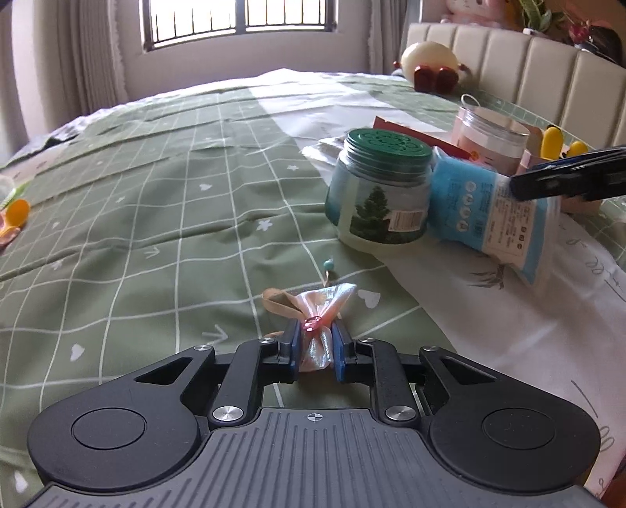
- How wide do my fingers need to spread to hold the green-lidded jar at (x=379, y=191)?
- 74 mm
